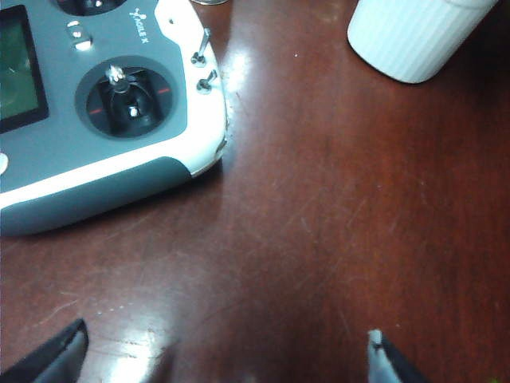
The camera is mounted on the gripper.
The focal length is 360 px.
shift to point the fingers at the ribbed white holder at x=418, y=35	12cm to the right; 5cm up
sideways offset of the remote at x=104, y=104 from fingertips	8cm to the left
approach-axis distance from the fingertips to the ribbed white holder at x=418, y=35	22cm
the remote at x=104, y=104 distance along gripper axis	13cm
